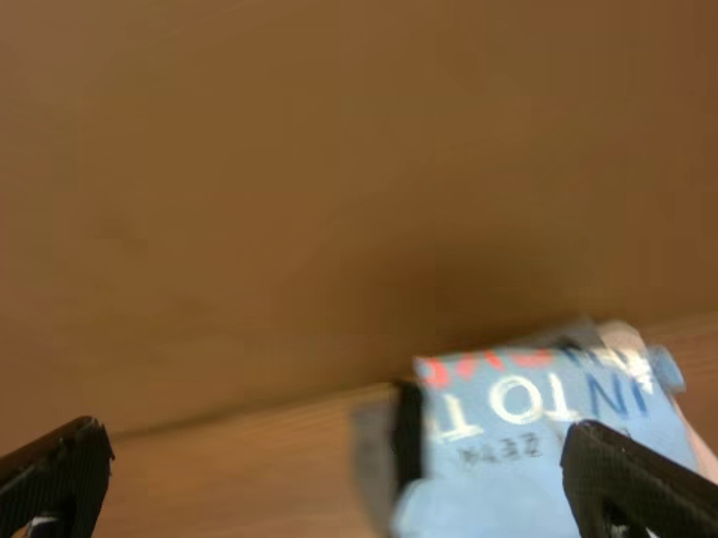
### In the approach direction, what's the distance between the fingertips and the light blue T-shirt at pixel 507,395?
9.6 inches

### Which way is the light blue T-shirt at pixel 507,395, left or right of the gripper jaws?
Right

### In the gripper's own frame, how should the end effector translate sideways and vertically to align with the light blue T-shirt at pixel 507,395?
5.5 inches to the right; 7.4 inches down

